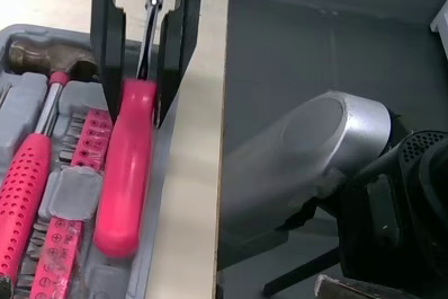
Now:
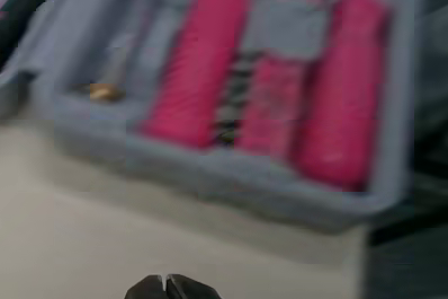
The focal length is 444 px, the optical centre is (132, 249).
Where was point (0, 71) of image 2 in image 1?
out of view
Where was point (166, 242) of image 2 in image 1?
out of view
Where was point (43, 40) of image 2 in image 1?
out of view
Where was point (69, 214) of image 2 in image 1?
out of view
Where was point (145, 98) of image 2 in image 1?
out of view
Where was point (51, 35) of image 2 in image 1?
out of view
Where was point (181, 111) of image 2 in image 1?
out of view
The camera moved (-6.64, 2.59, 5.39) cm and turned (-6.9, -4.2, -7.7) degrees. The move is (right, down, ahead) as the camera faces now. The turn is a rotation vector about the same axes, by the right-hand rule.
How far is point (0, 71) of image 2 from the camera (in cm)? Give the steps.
Same point in image 1: out of view, so can't triangulate
Depth by eye ≈ 15.8 cm
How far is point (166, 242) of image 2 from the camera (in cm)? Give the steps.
Same point in image 1: out of view, so can't triangulate
Depth by eye ≈ 14.2 cm
